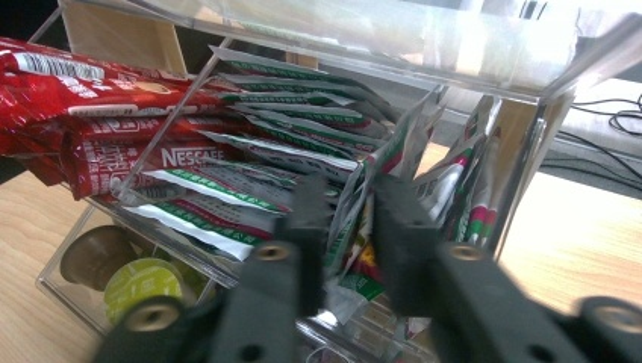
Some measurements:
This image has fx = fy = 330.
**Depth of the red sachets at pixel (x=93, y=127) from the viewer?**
~0.117 meters.

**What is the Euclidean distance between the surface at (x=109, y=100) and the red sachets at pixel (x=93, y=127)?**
~0.011 meters.

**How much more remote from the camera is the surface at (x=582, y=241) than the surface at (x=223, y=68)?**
~0.204 meters.

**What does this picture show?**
A robot gripper reaches toward a clear plastic organizer on a wooden surface, filled with drink sachets and with a few pods in the lower section.

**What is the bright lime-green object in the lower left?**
It looks like a coffee or drink capsule.

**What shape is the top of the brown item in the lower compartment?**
Round.

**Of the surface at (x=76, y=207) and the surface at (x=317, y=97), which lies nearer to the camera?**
The surface at (x=317, y=97).

